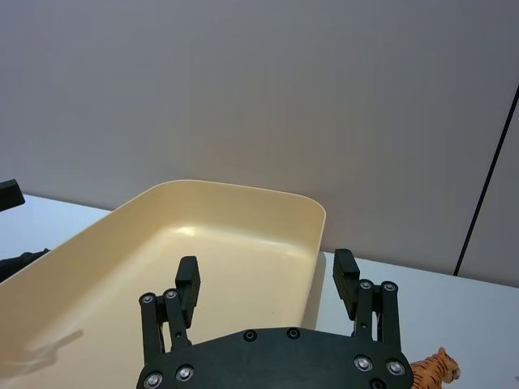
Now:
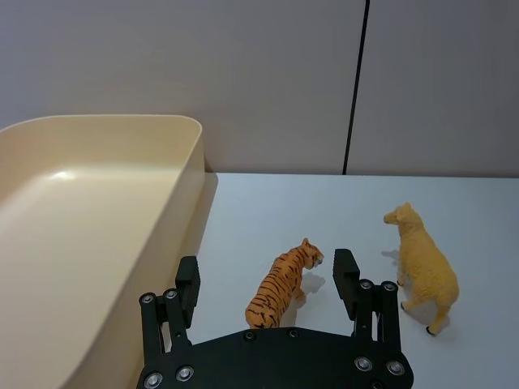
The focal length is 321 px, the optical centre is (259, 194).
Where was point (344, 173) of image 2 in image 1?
[455, 274]
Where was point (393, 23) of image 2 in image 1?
out of view
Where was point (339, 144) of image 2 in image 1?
[456, 245]
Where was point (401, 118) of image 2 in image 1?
out of view
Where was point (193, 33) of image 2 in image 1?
[333, 130]
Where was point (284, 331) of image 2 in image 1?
on the gripper
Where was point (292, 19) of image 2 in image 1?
[430, 129]
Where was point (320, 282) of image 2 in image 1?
out of view
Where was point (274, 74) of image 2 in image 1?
[401, 173]
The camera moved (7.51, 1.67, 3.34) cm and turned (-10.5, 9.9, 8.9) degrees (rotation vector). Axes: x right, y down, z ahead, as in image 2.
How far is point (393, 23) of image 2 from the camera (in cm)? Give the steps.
Match in image 1: out of view, so can't triangulate
Estimated depth ≈ 31.2 cm
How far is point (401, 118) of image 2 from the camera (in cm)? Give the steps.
Match in image 1: out of view, so can't triangulate
Estimated depth ≈ 37.3 cm
